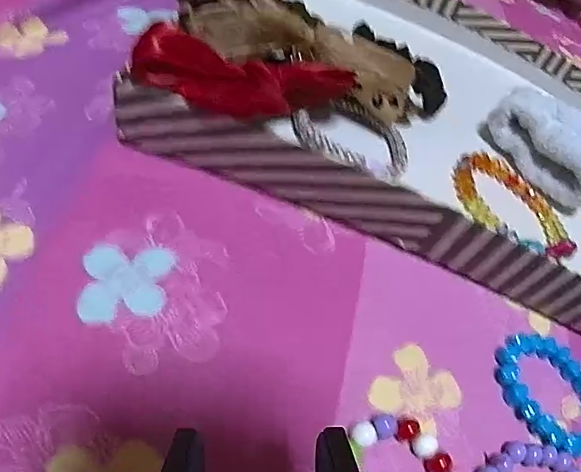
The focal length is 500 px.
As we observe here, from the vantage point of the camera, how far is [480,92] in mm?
319

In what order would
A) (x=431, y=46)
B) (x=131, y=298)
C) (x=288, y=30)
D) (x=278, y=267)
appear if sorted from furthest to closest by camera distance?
(x=431, y=46) > (x=288, y=30) > (x=278, y=267) > (x=131, y=298)

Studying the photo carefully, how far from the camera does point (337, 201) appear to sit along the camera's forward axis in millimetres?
208

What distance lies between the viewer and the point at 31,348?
0.16m

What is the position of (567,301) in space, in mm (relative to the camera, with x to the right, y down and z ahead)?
(131, 26, 206)

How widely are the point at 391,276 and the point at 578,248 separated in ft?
0.44

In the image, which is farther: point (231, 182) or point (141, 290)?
point (231, 182)

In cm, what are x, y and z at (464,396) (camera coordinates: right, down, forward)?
(7.3, 6.4, 18.8)

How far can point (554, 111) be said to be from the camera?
0.26m

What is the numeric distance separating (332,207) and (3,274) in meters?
0.14

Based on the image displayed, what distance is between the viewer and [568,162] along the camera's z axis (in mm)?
248

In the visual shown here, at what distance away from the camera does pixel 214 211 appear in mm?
209

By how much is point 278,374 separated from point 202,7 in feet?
0.56

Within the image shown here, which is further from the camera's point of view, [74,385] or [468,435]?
[468,435]

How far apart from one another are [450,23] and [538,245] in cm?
20.0

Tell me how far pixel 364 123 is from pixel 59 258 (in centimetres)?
16.9

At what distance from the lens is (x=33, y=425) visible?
0.463ft

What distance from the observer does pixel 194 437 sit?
0.11 meters

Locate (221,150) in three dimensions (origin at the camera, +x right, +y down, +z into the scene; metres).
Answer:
(-0.029, -0.036, 0.205)

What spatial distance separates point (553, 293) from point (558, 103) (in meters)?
0.13

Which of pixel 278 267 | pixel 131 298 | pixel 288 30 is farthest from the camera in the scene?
pixel 288 30

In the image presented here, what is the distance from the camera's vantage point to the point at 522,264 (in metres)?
0.20

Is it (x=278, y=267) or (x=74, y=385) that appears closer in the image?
(x=74, y=385)
